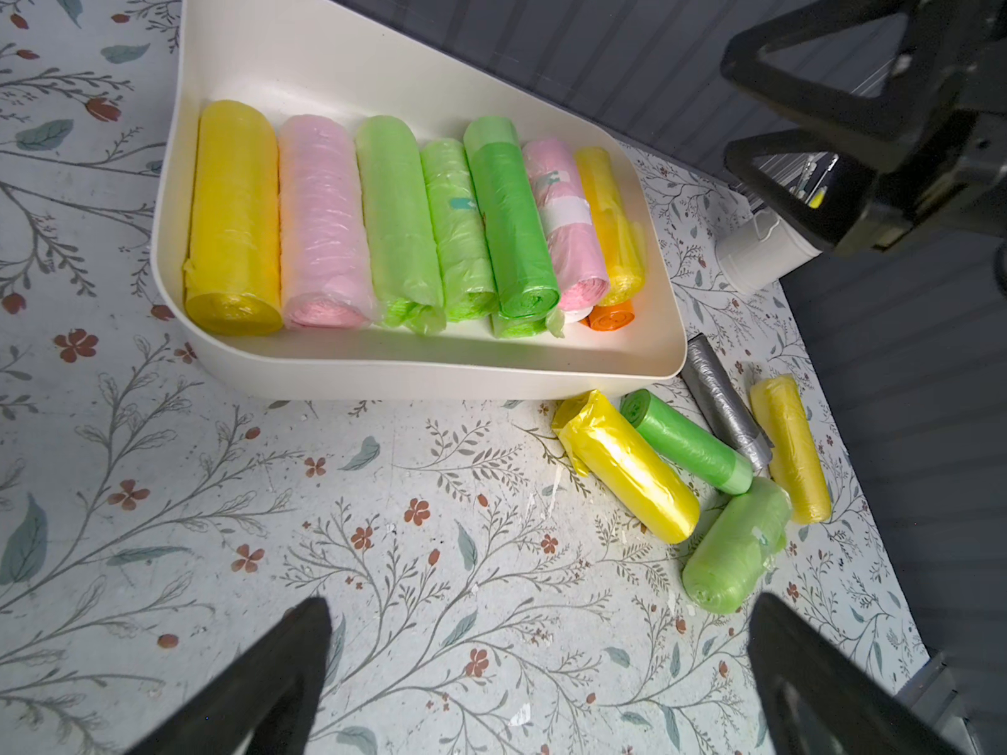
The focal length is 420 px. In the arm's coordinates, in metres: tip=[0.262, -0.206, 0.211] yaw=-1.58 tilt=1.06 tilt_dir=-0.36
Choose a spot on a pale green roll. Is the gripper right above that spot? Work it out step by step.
Pale green roll: pixel (408, 287)
Spot straight below the gripper: (357, 616)
Offset right in the image ~ -0.014 m (measured in the arm's xy plane; from this camera angle, the point appears right of the landing spot)
Offset up in the image ~ 0.177 m
Image right, in the arm's axes = (cos(yaw), sin(yaw)) = (cos(-1.58), sin(-1.58)) = (-0.009, -1.000)
Image up, in the arm's axes = (-sin(yaw), cos(yaw)) = (1.000, -0.009)
Move = offset right * image right + offset up * image up = -0.014 * (-0.009, -1.000) + 0.177 * (1.000, -0.009) = (0.177, 0.012) m
New position = tip + move = (0.262, -0.206) + (0.177, 0.012) = (0.439, -0.194) m
Distance to move = sqrt(0.177**2 + 0.012**2) = 0.177 m
Lined up (within 0.02 m)? 0.177 >= 0.02, so no
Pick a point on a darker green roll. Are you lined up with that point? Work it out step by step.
Darker green roll: pixel (681, 441)
Spot straight below the gripper: (357, 616)
Offset right in the image ~ 0.253 m
Offset up in the image ~ 0.133 m
Image right, in the arm's axes = (cos(yaw), sin(yaw)) = (cos(-1.58), sin(-1.58)) = (-0.009, -1.000)
Image up, in the arm's axes = (-sin(yaw), cos(yaw)) = (1.000, -0.009)
Move = offset right * image right + offset up * image up = 0.253 * (-0.009, -1.000) + 0.133 * (1.000, -0.009) = (0.131, -0.254) m
New position = tip + move = (0.262, -0.206) + (0.131, -0.254) = (0.393, -0.460) m
Distance to move = sqrt(0.131**2 + (-0.254)**2) = 0.286 m
Lined up (within 0.02 m)? 0.286 >= 0.02, so no
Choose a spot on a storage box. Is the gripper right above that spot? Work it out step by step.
Storage box: pixel (287, 56)
Spot straight below the gripper: (357, 616)
Offset right in the image ~ -0.123 m
Offset up in the image ~ 0.337 m
Image right, in the arm's axes = (cos(yaw), sin(yaw)) = (cos(-1.58), sin(-1.58)) = (-0.009, -1.000)
Image up, in the arm's axes = (-sin(yaw), cos(yaw)) = (1.000, -0.009)
Move = offset right * image right + offset up * image up = -0.123 * (-0.009, -1.000) + 0.337 * (1.000, -0.009) = (0.338, 0.120) m
New position = tip + move = (0.262, -0.206) + (0.338, 0.120) = (0.600, -0.086) m
Distance to move = sqrt(0.338**2 + 0.120**2) = 0.359 m
Lined up (within 0.02 m)? 0.359 >= 0.02, so no
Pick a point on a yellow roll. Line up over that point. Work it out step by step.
Yellow roll: pixel (606, 447)
Spot straight below the gripper: (357, 616)
Offset right in the image ~ 0.155 m
Offset up in the image ~ 0.109 m
Image right, in the arm's axes = (cos(yaw), sin(yaw)) = (cos(-1.58), sin(-1.58)) = (-0.009, -1.000)
Image up, in the arm's axes = (-sin(yaw), cos(yaw)) = (1.000, -0.009)
Move = offset right * image right + offset up * image up = 0.155 * (-0.009, -1.000) + 0.109 * (1.000, -0.009) = (0.108, -0.156) m
New position = tip + move = (0.262, -0.206) + (0.108, -0.156) = (0.370, -0.362) m
Distance to move = sqrt(0.108**2 + (-0.156)**2) = 0.190 m
Lined up to begin with (within 0.02 m)? 0.190 >= 0.02, so no
